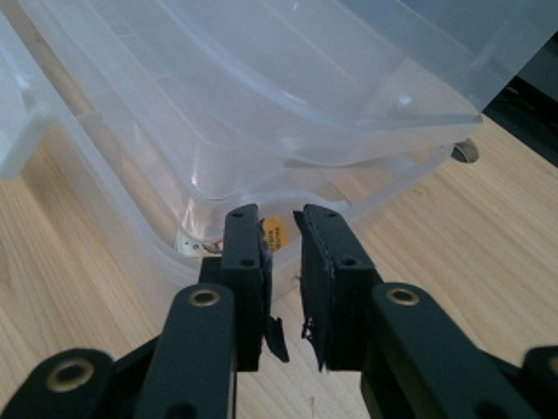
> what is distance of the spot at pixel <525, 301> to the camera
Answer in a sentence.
The distance from the camera to the spot at pixel <525, 301> is 30.2 cm.
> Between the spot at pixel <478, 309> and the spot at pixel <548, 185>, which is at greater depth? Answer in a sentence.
Depth comparison of the spot at pixel <478, 309> and the spot at pixel <548, 185>: the farther is the spot at pixel <548, 185>.
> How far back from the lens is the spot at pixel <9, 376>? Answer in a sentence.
In this image, the depth of the spot at pixel <9, 376> is roughly 17.7 cm.
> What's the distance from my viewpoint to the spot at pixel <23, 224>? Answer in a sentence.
The camera is separated from the spot at pixel <23, 224> by 22.3 cm.
